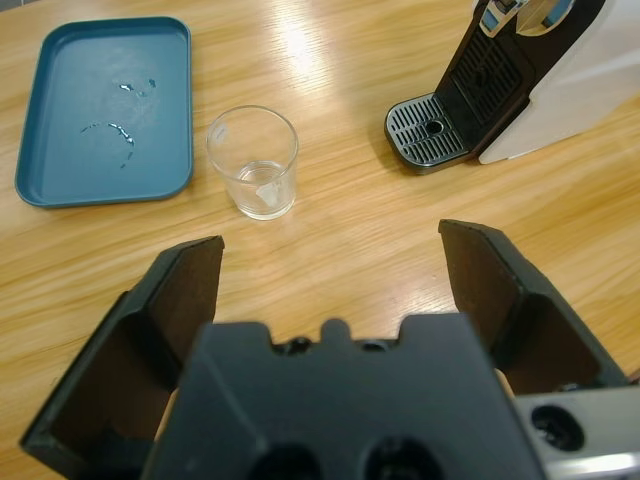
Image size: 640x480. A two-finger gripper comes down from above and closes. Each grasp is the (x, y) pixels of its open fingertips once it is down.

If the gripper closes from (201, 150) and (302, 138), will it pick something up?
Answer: Yes

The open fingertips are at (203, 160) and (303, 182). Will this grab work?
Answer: Yes

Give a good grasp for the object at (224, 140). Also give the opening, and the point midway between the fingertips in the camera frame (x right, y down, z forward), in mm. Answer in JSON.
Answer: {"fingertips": [[201, 159], [302, 142]], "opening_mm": 90, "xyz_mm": [-65, -97, 264]}

